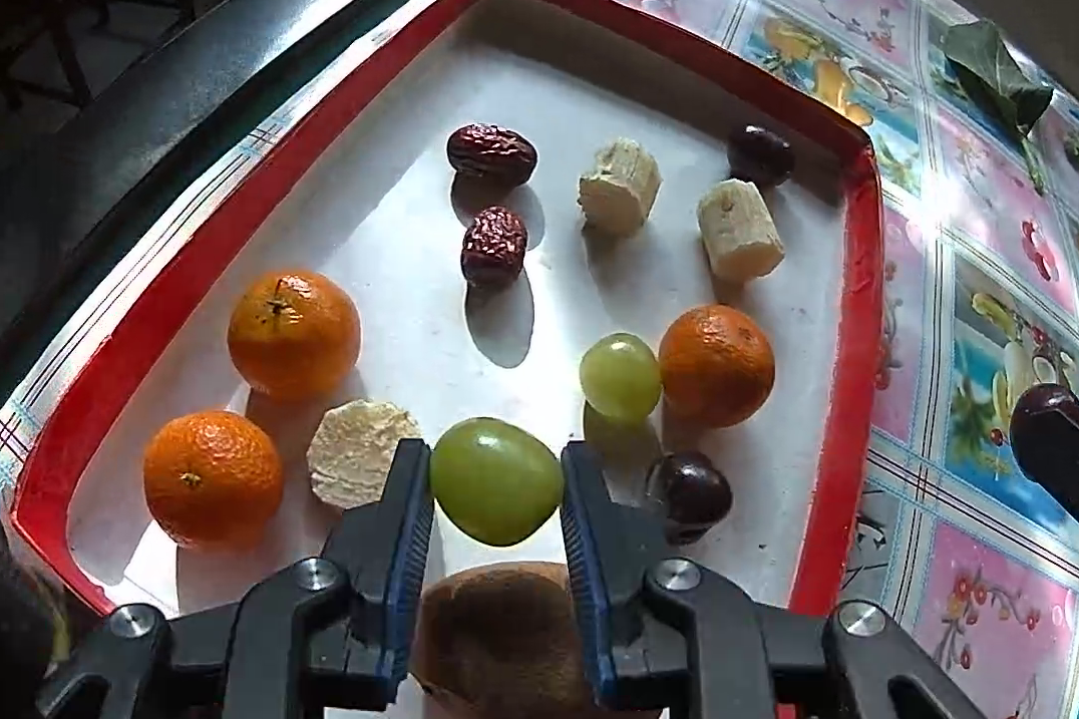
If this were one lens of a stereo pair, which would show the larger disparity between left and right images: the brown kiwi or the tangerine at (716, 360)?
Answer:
The brown kiwi.
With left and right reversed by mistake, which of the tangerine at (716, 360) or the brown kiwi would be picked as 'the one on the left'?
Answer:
The tangerine.
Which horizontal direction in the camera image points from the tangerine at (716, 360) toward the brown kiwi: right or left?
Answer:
Left.
